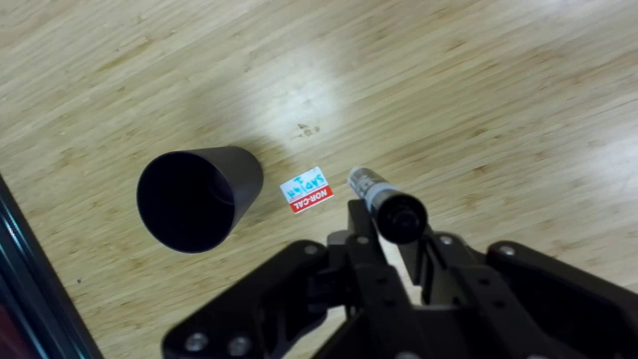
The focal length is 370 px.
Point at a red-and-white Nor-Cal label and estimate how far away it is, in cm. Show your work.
Location: (306, 190)
Endpoints: (287, 200), (326, 180)
Span in the image = sqrt((326 - 287)**2 + (200 - 180)**2) = 44 px
Real span ~ 5.1 cm
Depth = focal length * real span / span in the image = 370 * 5.1 / 44 = 42.9 cm
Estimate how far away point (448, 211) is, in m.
0.395
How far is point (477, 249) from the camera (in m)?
0.399
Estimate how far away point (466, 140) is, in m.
0.374
